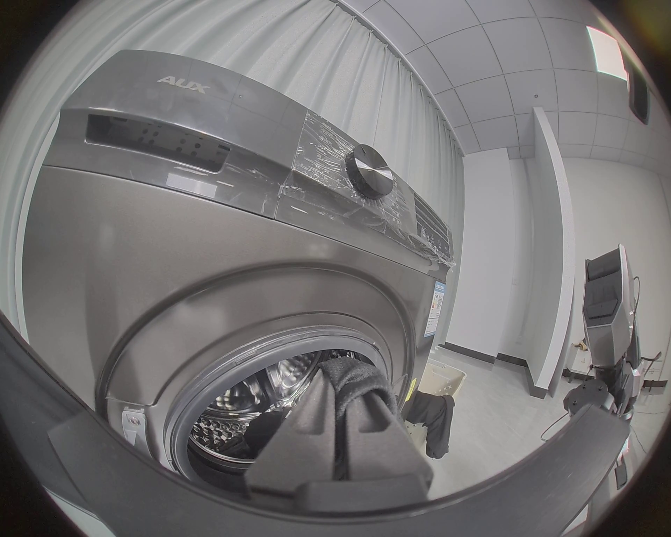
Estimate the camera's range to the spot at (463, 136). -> Depth: 190.2 centimeters.
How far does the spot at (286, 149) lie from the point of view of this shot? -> Maybe 12.8 centimeters.
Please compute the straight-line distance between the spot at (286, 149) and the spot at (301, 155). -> Approximately 1.4 centimeters.
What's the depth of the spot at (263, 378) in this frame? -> Depth: 44.2 centimeters.
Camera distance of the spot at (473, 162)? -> The spot at (473, 162) sits about 208.7 centimeters away.
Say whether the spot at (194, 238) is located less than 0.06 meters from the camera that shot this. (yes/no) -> no
